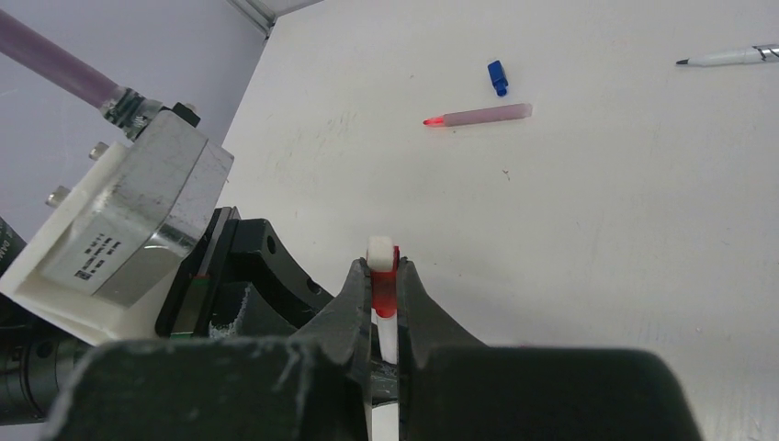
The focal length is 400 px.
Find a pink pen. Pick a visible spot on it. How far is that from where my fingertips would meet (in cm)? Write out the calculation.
Where the fingertips would meet: pixel (386, 271), depth ≈ 14.9 cm
Pink pen: pixel (517, 110), depth ≈ 33.6 cm
Ahead = object depth - fingertip depth = 33.6 - 14.9 = 18.7 cm
Right of the fingertips ≈ 11.0 cm
Down from the fingertips ≈ -11.4 cm
Total distance = √(ahead² + right² + down²) = √(18.7² + 11.0² + (-11.4)²) = 24.5 cm
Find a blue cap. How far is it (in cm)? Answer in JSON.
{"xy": [499, 80], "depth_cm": 35.1}
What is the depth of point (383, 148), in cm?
41.7
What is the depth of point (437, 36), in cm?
43.5
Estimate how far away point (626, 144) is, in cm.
28.1
